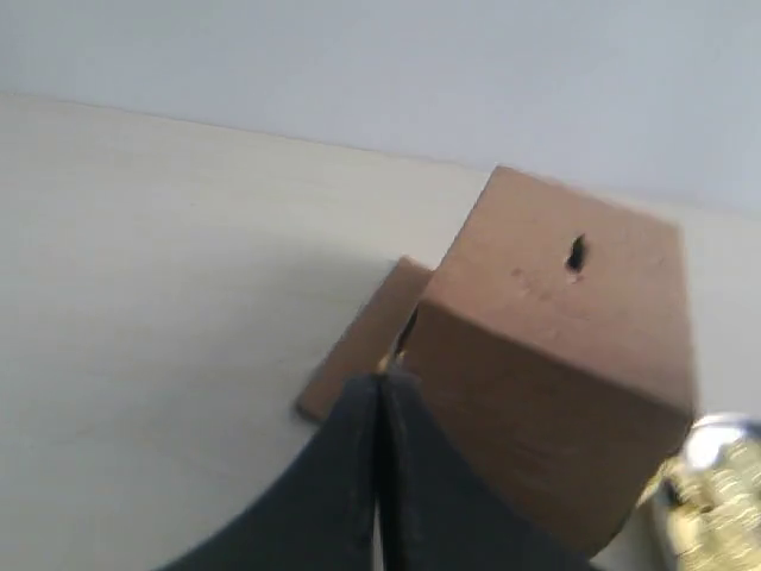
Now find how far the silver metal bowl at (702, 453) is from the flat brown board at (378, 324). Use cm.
Somewhere around 22.3 cm.

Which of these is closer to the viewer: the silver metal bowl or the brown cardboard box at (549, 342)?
Looks like the brown cardboard box.

